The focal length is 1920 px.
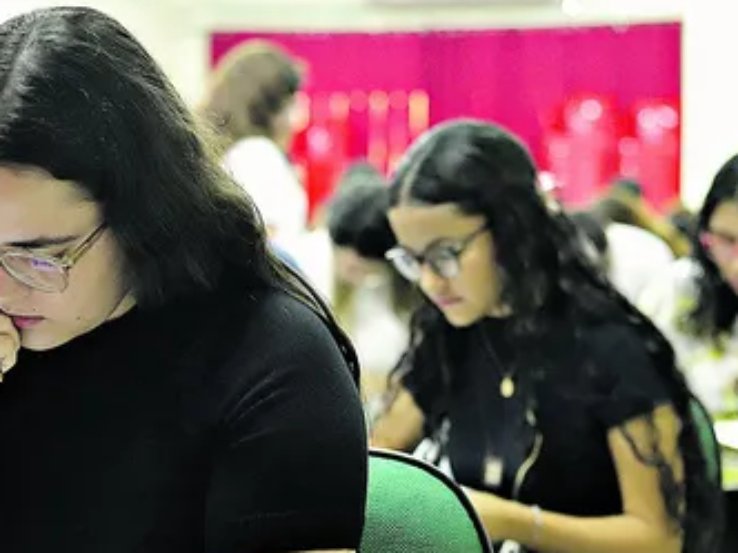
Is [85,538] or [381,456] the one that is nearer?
[85,538]

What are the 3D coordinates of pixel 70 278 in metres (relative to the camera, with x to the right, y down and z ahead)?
(-0.22, 0.00, 1.43)

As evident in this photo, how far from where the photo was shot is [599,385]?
2472mm

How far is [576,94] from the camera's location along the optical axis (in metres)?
12.9

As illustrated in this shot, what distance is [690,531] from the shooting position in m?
2.51

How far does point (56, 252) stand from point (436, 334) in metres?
1.31

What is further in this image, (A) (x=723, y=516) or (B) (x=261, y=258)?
(A) (x=723, y=516)

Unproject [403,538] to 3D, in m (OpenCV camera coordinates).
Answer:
(0.03, 0.25, 1.82)

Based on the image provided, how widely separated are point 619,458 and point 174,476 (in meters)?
1.14

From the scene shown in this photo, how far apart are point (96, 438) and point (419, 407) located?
50.2 inches

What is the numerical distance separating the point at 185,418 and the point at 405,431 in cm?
130

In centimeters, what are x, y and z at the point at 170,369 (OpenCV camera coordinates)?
(-15, 7, 145)

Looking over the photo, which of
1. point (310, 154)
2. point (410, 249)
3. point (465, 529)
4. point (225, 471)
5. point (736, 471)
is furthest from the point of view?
point (310, 154)

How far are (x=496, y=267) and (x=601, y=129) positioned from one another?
10327 mm

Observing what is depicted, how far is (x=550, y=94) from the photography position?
510 inches

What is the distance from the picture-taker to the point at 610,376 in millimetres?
2473

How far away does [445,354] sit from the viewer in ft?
8.71

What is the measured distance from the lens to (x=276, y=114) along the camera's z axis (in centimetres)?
493

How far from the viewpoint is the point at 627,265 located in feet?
16.5

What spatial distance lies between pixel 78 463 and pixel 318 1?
1214 centimetres

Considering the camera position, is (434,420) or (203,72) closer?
(434,420)

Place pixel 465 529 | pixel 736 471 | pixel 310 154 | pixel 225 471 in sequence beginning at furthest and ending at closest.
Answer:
1. pixel 310 154
2. pixel 736 471
3. pixel 465 529
4. pixel 225 471

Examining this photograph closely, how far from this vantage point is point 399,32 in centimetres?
1329
